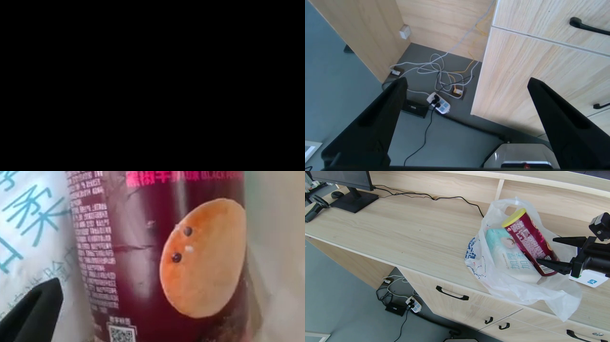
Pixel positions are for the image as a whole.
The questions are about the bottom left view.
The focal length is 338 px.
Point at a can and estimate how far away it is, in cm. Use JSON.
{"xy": [171, 293], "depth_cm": 10.5}
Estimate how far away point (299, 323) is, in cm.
22.2
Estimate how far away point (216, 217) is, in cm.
10.5
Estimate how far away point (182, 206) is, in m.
0.10
